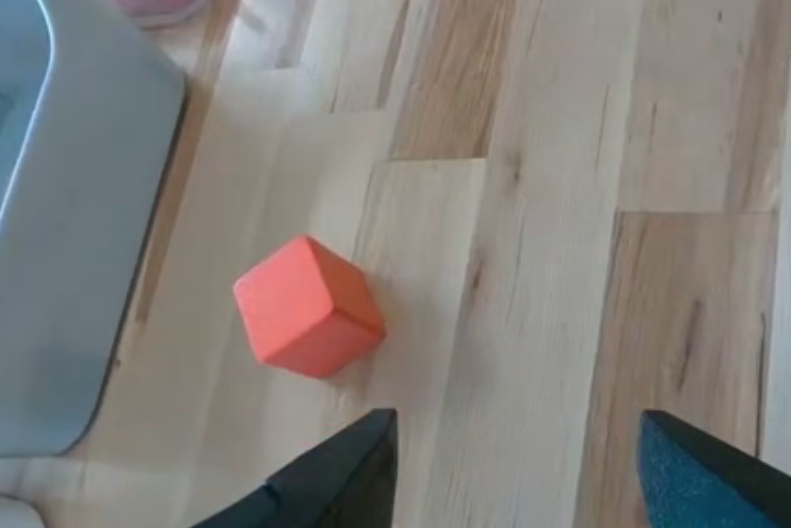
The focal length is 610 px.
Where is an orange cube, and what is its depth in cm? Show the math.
Location: (305, 299)
Opposite edges: (272, 256), (342, 367)
Size in the image = √((342 - 272)² + (367 - 256)²) = 131 px
Actual size ≈ 4.1 cm
Depth = focal length × actual size / size in the image = 610 × 4.1 / 131 = 19.1 cm
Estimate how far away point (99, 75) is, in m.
0.22
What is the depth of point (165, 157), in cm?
25.7
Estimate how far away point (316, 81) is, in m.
0.24
